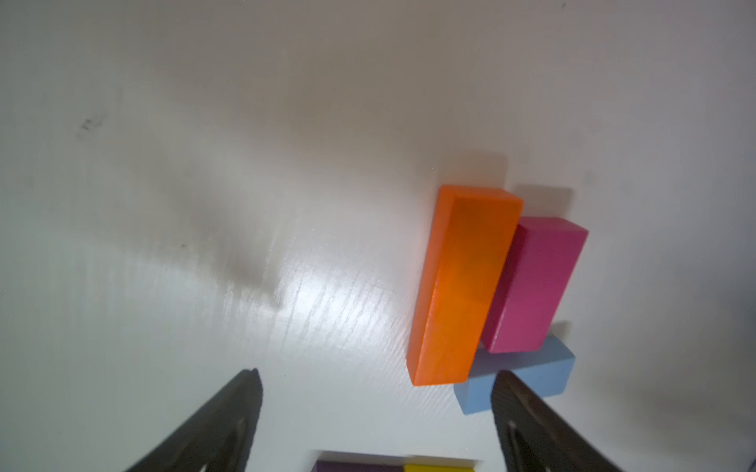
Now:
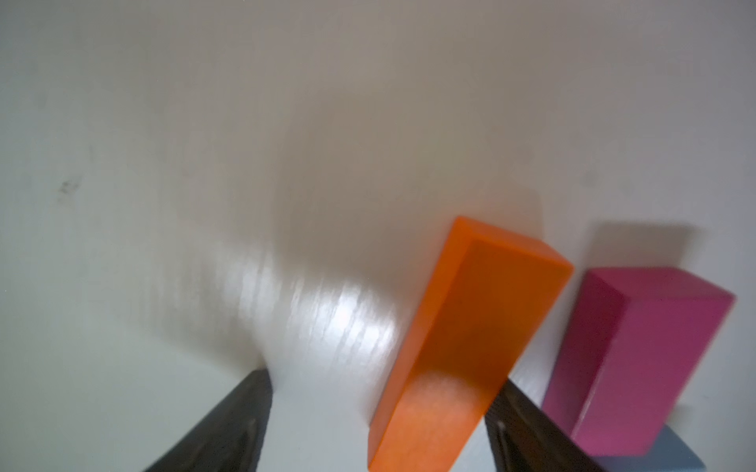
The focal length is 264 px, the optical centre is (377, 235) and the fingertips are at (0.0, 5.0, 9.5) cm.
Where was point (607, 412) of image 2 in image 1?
[516, 317]
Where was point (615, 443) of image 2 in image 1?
[520, 341]
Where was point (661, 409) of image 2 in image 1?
[549, 314]
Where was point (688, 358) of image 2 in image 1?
[562, 275]
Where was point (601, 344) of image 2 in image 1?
[513, 266]
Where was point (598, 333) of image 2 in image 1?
[511, 259]
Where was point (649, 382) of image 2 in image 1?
[541, 292]
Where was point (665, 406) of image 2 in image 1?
[551, 312]
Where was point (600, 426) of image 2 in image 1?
[512, 329]
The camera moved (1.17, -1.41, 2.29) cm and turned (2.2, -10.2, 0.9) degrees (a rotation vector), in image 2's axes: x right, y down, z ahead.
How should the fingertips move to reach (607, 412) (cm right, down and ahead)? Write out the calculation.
Same point in image 1: (516, 317)
Lens distortion: small
Corrected for the turn = (516, 317) rotated by (-2.2, 10.2, -0.9) degrees = (587, 336)
Disparity in y = 336 - 412 = -76 px
Pixels from centre = 336 - 235 = 101 px
Depth = (focal length * move down - pixels from centre * move ahead) / disparity = (264 * (-1.41) - 101 * 2.29) / (-76) = (-372.24 - 231.29) / (-76) = -603.53 / (-76) = 7.9 cm
Right of the camera ≈ 6.9 cm
Down from the camera ≈ 5.0 cm
From the fingertips = (right, down, depth) - fingertips = (6.9, 5.0, 7.9) - (0.0, 5.0, 9.5) = (6.9, 0.0, -1.6) cm
If I closed now, would that point be between the fingertips? no
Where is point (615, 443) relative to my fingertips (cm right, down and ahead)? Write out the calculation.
Same point in image 1: (520, 341)
Lens distortion: small
Corrected for the turn = (520, 341) rotated by (-2.2, 10.2, -0.9) degrees = (594, 364)
Disparity in y = 364 - 443 = -79 px
Pixels from centre = 364 - 235 = 129 px
Depth = (focal length * move down - pixels from centre * move ahead) / disparity = (264 * (-1.41) - 129 * 2.29) / (-79) = (-372.24 - 295.41) / (-79) = -667.65 / (-79) = 8.5 cm
Right of the camera ≈ 7.7 cm
Down from the camera ≈ 6.3 cm
From the fingertips = (right, down, depth) - fingertips = (7.7, 6.3, 8.5) - (0.0, 5.0, 9.5) = (7.7, 1.3, -1.0) cm
If I closed now, would that point be between the fingertips? no
